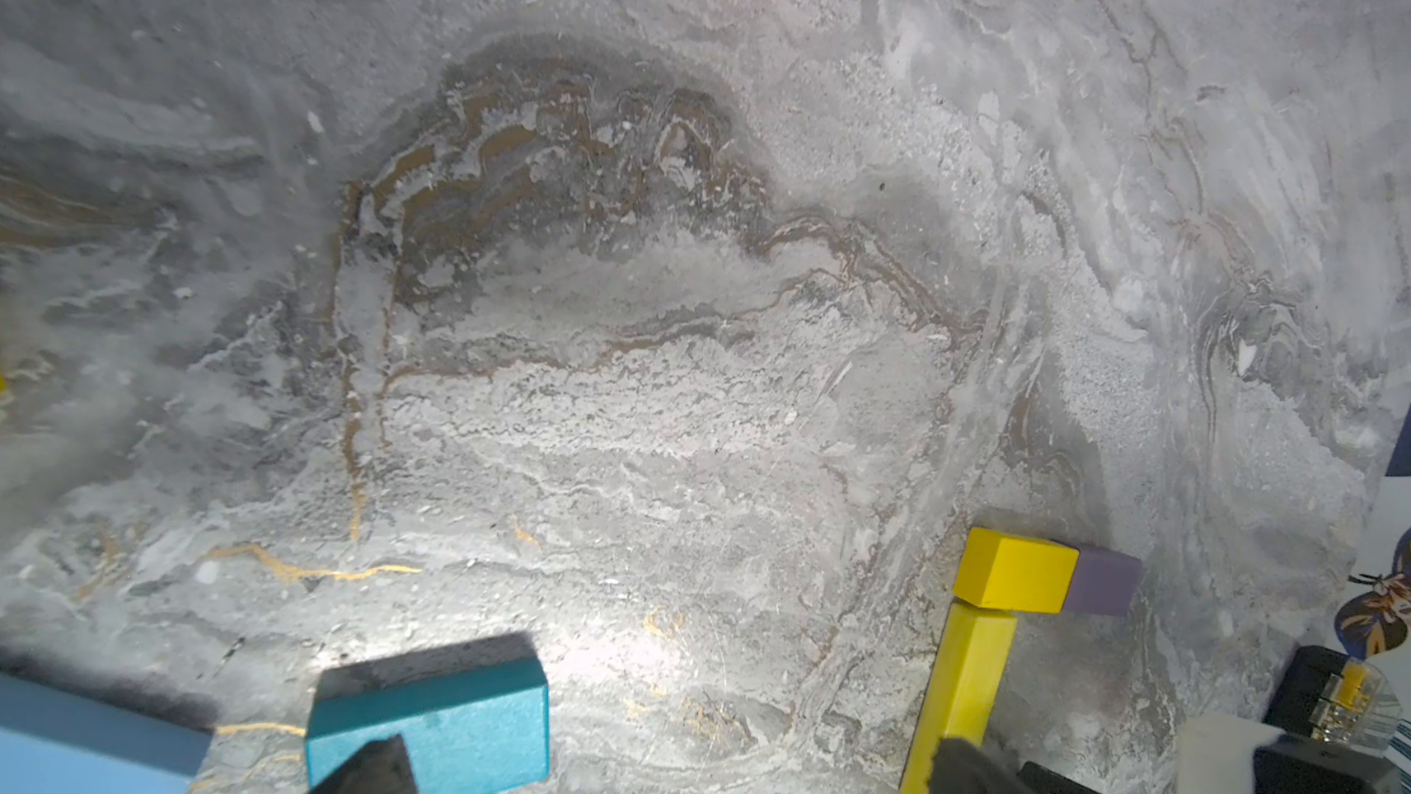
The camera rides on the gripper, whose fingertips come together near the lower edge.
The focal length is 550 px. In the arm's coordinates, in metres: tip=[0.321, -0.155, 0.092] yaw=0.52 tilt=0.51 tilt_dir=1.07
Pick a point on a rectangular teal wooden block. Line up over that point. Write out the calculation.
Rectangular teal wooden block: pixel (470, 722)
Going straight down, the gripper lands at: (552, 587)
Offset right in the picture: about -0.027 m
Offset up in the picture: about -0.026 m
Picture right, in the arm's axes = (cos(yaw), sin(yaw)) = (cos(0.52), sin(0.52)) = (0.868, 0.497)
Picture up, in the arm's axes = (-sin(yaw), cos(yaw)) = (-0.497, 0.868)
Move = offset right * picture right + offset up * picture up = -0.027 * (0.868, 0.497) + (-0.026) * (-0.497, 0.868) = (-0.011, -0.036) m
Target = tip + move = (0.321, -0.155) + (-0.011, -0.036) = (0.310, -0.191) m
Length of the move = sqrt((-0.011)^2 + (-0.036)^2) = 0.038 m
Lined up to begin with (within 0.02 m)? 0.038 >= 0.02, so no
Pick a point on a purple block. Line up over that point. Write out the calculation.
Purple block: pixel (1107, 575)
Going straight down, the gripper lands at: (552, 587)
Offset right in the picture: about 0.268 m
Offset up in the picture: about -0.038 m (measured parallel to the ground, though from here the point appears above the landing spot)
Picture right, in the arm's axes = (cos(yaw), sin(yaw)) = (cos(0.52), sin(0.52)) = (0.868, 0.497)
Picture up, in the arm's axes = (-sin(yaw), cos(yaw)) = (-0.497, 0.868)
Move = offset right * picture right + offset up * picture up = 0.268 * (0.868, 0.497) + (-0.038) * (-0.497, 0.868) = (0.252, 0.100) m
Target = tip + move = (0.321, -0.155) + (0.252, 0.100) = (0.573, -0.055) m
Length of the move = sqrt(0.252^2 + 0.100^2) = 0.271 m
Lined up to begin with (within 0.02 m)? 0.271 >= 0.02, so no
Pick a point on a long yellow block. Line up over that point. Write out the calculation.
Long yellow block: pixel (1014, 575)
Going straight down, the gripper lands at: (552, 587)
Offset right in the picture: about 0.195 m
Offset up in the picture: about -0.025 m (measured parallel to the ground, though from here the point appears above the landing spot)
Picture right, in the arm's axes = (cos(yaw), sin(yaw)) = (cos(0.52), sin(0.52)) = (0.868, 0.497)
Picture up, in the arm's axes = (-sin(yaw), cos(yaw)) = (-0.497, 0.868)
Move = offset right * picture right + offset up * picture up = 0.195 * (0.868, 0.497) + (-0.025) * (-0.497, 0.868) = (0.182, 0.075) m
Target = tip + move = (0.321, -0.155) + (0.182, 0.075) = (0.503, -0.080) m
Length of the move = sqrt(0.182^2 + 0.075^2) = 0.197 m
Lined up to begin with (within 0.02 m)? 0.197 >= 0.02, so no
